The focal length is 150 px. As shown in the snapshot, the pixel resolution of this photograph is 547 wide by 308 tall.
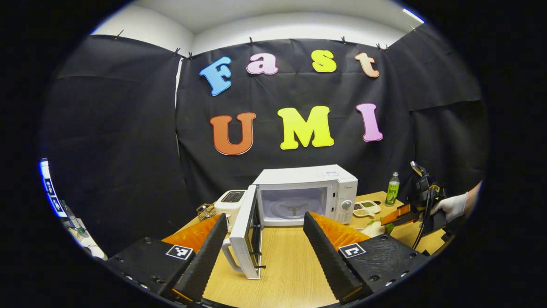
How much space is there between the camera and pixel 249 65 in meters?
0.86

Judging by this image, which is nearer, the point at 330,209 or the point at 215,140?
the point at 330,209

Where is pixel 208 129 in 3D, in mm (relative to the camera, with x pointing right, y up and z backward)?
(-412, 172, -881)

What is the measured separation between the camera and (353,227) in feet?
1.57

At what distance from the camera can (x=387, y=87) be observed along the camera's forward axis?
30.18 inches

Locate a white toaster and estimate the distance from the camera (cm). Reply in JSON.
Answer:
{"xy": [231, 199], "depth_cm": 56.2}

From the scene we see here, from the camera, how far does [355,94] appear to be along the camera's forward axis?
0.84m

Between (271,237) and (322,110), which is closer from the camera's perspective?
(271,237)

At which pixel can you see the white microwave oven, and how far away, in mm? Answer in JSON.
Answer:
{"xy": [307, 186], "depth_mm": 490}

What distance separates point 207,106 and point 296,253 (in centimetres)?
100.7

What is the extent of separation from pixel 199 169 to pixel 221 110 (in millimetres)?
453

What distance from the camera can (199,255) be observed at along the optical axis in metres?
0.06

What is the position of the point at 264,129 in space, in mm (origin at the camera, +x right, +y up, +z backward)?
(-56, 168, -895)

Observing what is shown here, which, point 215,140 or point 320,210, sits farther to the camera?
point 215,140

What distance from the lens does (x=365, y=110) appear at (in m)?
0.82

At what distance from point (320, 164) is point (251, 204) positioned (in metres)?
0.64

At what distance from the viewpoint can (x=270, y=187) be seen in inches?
20.00

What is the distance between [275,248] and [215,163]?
2.202 ft

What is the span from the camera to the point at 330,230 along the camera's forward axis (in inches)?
4.00
